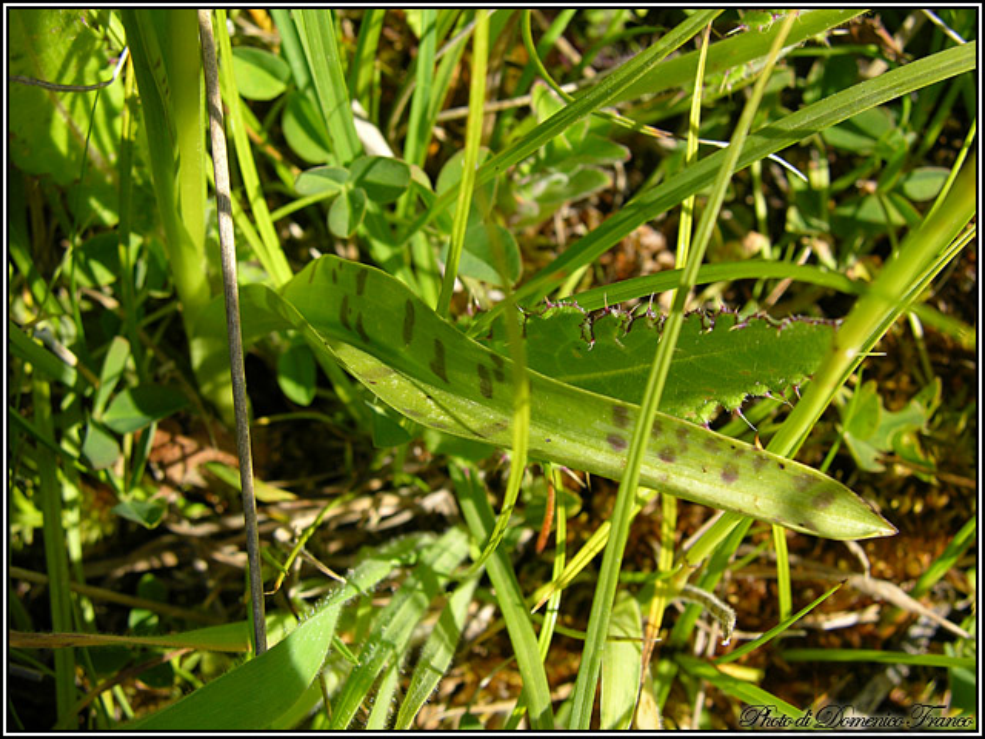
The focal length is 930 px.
Is the plant stem seen at (231, 330) nearer than 3 inches to the camera or not? Answer yes or no. No.
Is the green grass blade seen at (645, 419) nearer than 2.3 inches to the camera or not? Answer yes or no. No.
Is the broad green leaf seen at (559, 408) nearer than 10 inches to the camera or not? Answer yes or no. Yes.
Is the point at (568, 365) nearer than 10 inches to the camera or not? Answer yes or no. Yes.
Is the point at (97, 107) nearer than 4.7 inches to the camera or not? Answer yes or no. No.
Is the point at (65, 62) nearer than 6 inches to the camera or not? Answer yes or no. No.
